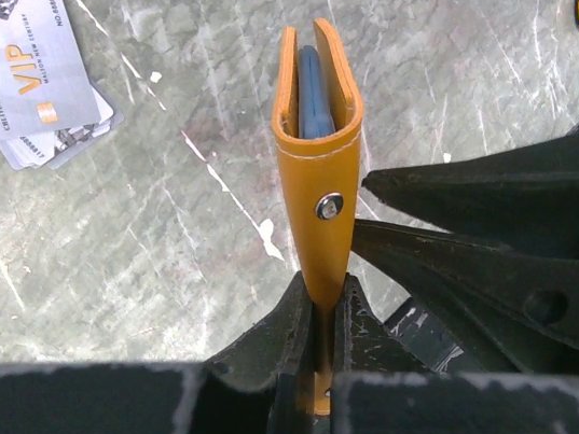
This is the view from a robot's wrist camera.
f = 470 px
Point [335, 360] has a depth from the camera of 78 millimeters.
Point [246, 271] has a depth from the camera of 346 millimeters.
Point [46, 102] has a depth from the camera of 291 millimeters.
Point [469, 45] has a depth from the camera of 405 millimeters.
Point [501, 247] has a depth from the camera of 109 millimeters.
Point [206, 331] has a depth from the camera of 339 millimeters.
